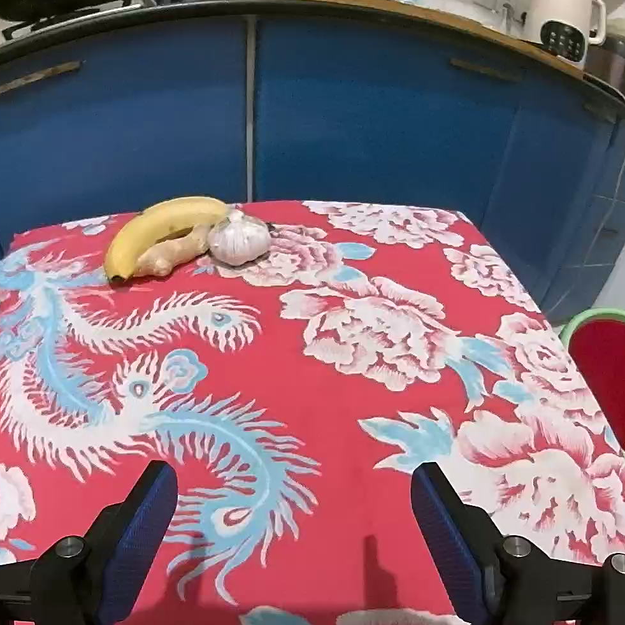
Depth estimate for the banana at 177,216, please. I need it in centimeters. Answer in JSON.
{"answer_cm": 34.8}
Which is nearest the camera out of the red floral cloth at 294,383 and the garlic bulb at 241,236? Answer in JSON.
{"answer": "red floral cloth"}
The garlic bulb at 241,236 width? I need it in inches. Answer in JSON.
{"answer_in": 2.0}
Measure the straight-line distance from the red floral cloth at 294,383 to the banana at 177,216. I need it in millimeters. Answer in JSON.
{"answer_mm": 214}
